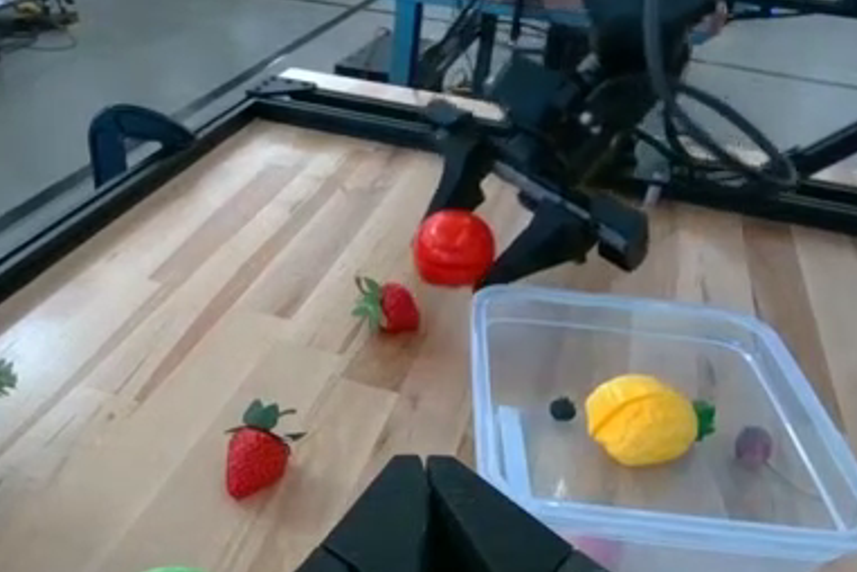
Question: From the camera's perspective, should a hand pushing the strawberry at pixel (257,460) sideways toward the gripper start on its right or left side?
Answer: left

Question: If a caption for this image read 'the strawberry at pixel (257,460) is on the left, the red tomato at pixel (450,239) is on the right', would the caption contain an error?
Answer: no

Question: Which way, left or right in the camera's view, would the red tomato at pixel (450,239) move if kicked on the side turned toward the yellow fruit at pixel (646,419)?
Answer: left

